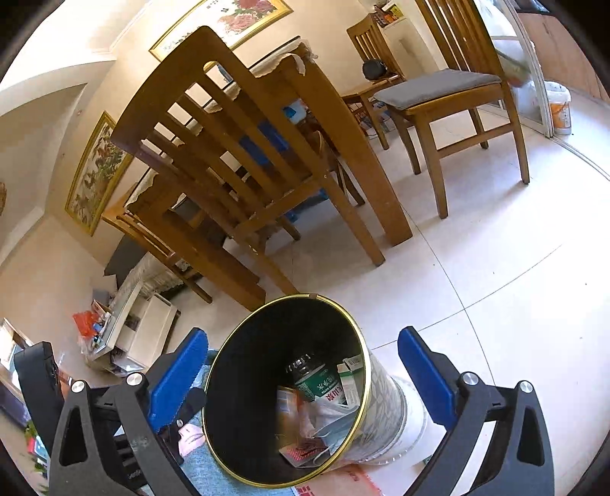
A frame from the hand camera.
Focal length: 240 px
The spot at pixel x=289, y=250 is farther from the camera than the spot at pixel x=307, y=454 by 101.9 centimetres.
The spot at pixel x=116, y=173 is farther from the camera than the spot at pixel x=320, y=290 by 104.9 centimetres.
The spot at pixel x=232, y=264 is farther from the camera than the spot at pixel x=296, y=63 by 60.5 centimetres.
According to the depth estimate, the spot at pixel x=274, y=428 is 32.0 centimetres from the camera.
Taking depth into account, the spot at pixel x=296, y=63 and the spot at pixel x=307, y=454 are 81.0 centimetres apart.
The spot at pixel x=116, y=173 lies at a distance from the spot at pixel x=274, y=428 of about 303.4 centimetres.
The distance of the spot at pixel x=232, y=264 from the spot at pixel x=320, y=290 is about 41.9 centimetres.
